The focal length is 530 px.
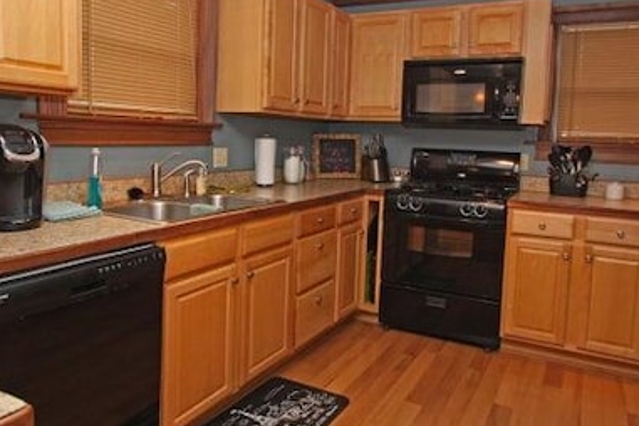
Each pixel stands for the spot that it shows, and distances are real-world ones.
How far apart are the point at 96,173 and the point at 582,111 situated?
9.78ft

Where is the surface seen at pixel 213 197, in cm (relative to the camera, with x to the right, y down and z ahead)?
(-57, -9, 287)

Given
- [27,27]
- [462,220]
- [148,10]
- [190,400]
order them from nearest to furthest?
[27,27]
[190,400]
[148,10]
[462,220]

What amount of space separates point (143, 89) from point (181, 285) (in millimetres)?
1133

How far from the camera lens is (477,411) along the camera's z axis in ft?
8.27

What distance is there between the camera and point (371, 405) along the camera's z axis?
2.56 meters

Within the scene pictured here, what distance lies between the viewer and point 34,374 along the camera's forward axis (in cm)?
155

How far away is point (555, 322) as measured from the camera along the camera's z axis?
120 inches

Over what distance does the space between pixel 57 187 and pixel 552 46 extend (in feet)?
10.00

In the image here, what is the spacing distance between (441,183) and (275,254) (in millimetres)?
1573

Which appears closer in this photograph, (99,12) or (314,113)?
(99,12)

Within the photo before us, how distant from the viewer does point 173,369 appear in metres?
2.07

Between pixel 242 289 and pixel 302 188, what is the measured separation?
3.68 feet

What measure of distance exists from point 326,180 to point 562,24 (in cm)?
194

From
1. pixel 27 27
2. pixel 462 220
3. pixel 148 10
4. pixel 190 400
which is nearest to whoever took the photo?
pixel 27 27

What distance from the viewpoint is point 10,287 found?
1.46 metres

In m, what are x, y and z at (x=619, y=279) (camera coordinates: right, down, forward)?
(1.65, 0.36, 2.87)

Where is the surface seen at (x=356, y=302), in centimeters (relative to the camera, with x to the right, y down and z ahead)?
(25, 59, 356)

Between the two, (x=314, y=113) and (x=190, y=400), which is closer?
(x=190, y=400)

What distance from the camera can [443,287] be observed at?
3306 mm

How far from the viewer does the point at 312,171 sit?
4062mm

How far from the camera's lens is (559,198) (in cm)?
319

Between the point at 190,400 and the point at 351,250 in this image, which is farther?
the point at 351,250
